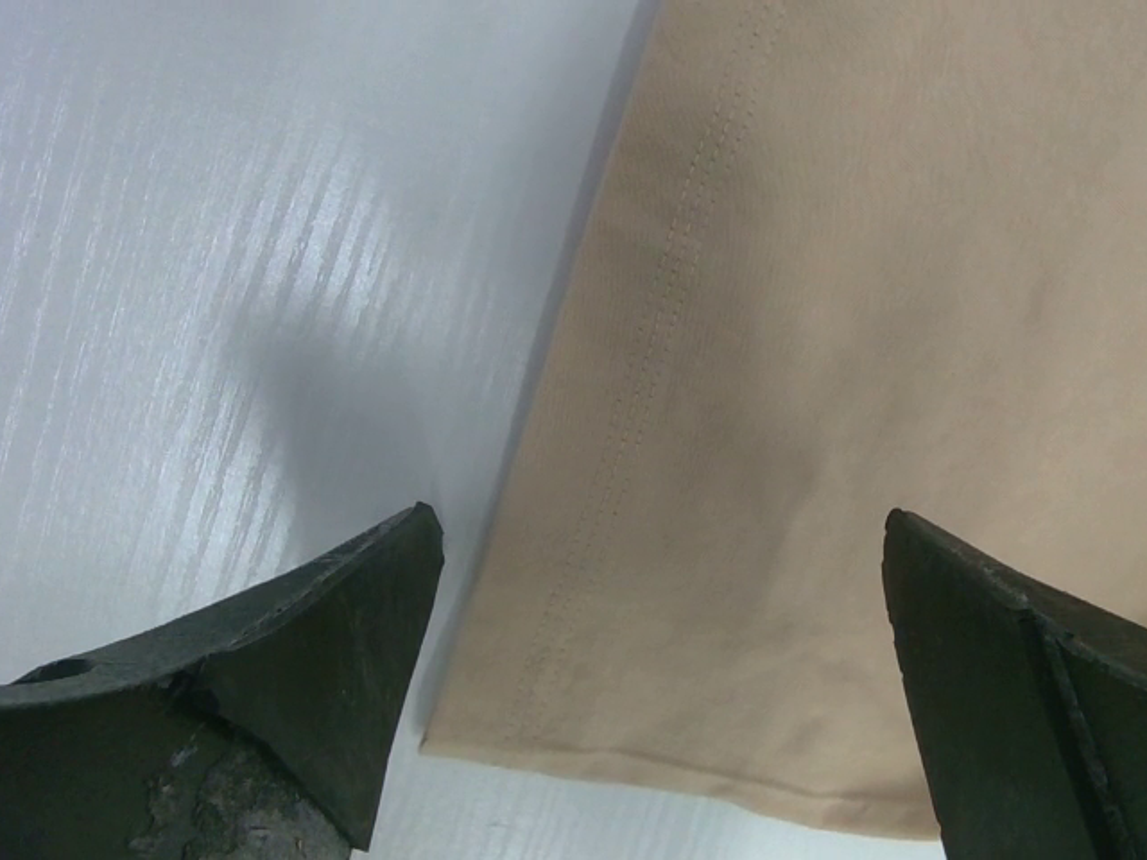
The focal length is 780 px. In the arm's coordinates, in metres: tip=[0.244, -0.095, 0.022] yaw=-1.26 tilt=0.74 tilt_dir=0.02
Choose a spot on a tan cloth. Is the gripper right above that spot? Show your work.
Tan cloth: pixel (984, 287)
Spot straight below the gripper: (640, 508)
Error right in the picture ≈ 0.078 m
Error up in the picture ≈ 0.046 m
Picture right, in the arm's axes = (cos(yaw), sin(yaw)) = (cos(-1.26), sin(-1.26)) = (0.306, -0.952)
Picture up, in the arm's axes = (-sin(yaw), cos(yaw)) = (0.952, 0.306)
Move = error right × picture right + error up × picture up = 0.078 × (0.306, -0.952) + 0.046 × (0.952, 0.306) = (0.068, -0.060) m
Goal = tip + move = (0.244, -0.095) + (0.068, -0.060) = (0.312, -0.155) m
Length of the move = √(0.068² + (-0.060)²) = 0.091 m
Lined up (within 0.02 m)? 0.091 ≥ 0.02, so no
